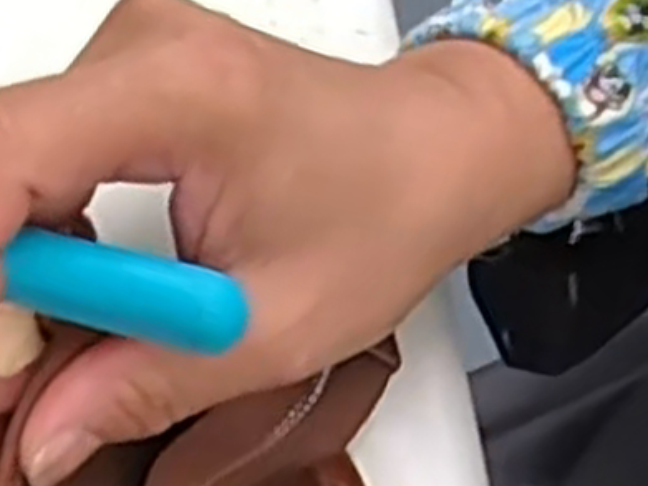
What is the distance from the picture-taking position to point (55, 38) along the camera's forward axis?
0.403 meters

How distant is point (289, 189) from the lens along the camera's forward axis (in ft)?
0.741

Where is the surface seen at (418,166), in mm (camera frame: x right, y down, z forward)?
(17, -14, 239)

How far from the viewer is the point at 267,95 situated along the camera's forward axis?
0.222 metres

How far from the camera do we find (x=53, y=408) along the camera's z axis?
22.9 centimetres

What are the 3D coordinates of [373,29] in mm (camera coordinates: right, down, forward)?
(13, -55, 336)

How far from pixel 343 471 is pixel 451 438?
1.50 inches

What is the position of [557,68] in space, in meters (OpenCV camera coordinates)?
(0.047, -0.035, 0.262)

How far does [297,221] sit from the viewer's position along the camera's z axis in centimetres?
22.8

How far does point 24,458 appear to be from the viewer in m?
0.229

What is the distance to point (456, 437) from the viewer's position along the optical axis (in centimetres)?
30.6

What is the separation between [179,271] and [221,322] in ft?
0.037

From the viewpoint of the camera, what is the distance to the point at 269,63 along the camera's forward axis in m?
0.229

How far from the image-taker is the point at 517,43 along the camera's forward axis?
0.267 m
